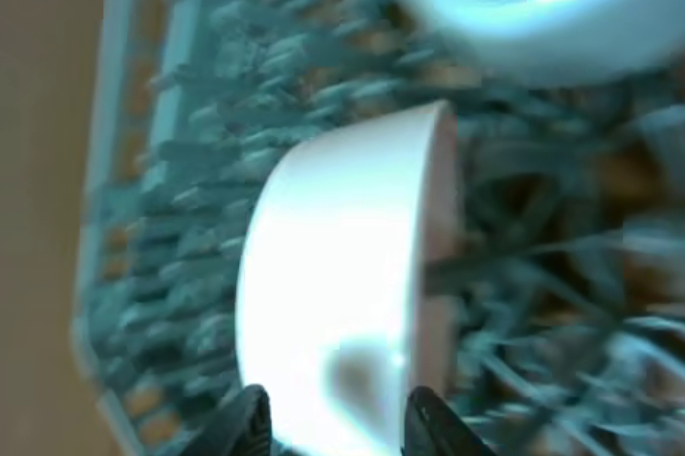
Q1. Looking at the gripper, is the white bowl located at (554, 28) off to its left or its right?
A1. I'm going with right.

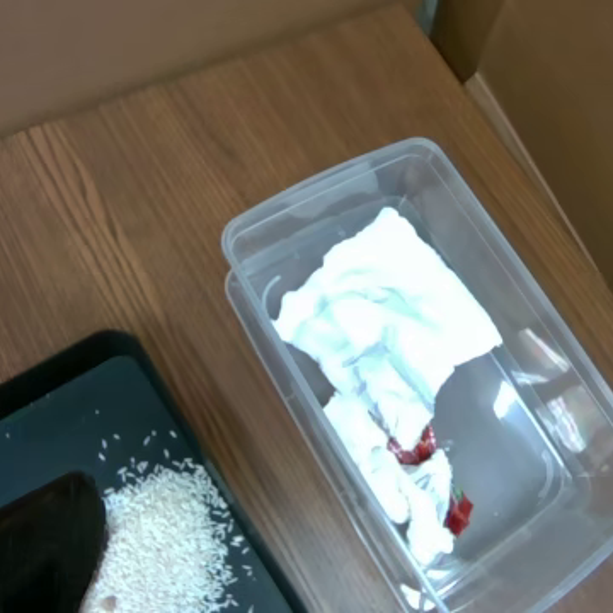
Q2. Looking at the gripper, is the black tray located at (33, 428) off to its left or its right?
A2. I'm going with left.

